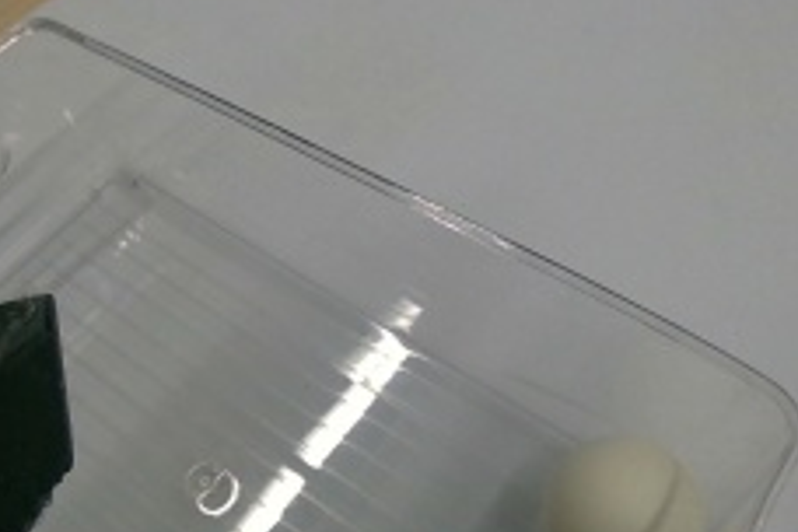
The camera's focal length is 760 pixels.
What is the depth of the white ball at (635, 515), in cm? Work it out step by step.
Physical size ~ 4.1 cm
Endpoints: (546, 507), (706, 523)
Apparent size = sqrt((706 - 546)**2 + (523 - 507)**2) = 161 px
Distance from the camera = focal length * physical size / apparent size = 760 * 4.1 / 161 = 19.4 cm
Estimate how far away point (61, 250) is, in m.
0.300
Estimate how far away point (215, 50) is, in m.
0.358
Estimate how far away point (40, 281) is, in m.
0.292
